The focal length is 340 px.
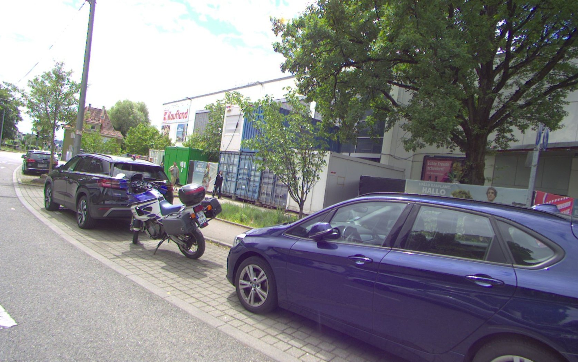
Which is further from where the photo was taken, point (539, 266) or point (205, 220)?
point (205, 220)

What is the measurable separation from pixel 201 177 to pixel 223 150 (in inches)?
129

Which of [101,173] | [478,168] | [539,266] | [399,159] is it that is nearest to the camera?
[539,266]

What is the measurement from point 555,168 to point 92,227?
21.9m

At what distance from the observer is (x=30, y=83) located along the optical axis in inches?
649

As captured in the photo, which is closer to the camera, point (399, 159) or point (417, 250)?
point (417, 250)

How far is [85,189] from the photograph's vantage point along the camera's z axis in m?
7.40

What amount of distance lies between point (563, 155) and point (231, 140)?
18.4 m

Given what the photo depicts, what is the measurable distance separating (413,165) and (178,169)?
16.5m

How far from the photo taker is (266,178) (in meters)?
18.0

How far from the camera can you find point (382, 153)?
2350 centimetres

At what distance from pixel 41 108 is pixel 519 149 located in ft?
83.3

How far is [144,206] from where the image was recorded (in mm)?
6088

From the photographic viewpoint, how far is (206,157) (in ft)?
87.1

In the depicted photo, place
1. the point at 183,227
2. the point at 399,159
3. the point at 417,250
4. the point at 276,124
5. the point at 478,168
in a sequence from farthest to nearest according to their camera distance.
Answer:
the point at 399,159 → the point at 478,168 → the point at 276,124 → the point at 183,227 → the point at 417,250

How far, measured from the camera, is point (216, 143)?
2478cm

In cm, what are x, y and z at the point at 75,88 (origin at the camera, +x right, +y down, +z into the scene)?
(-1103, -457, 1782)

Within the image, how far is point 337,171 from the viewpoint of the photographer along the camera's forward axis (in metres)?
15.0

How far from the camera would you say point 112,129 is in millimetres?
78226

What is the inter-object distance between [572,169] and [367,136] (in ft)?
39.3

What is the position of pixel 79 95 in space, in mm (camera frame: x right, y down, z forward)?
(-9577, -3736, 15777)

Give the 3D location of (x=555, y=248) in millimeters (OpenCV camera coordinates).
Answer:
(1902, 460, 2380)

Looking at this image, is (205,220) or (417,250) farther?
(205,220)
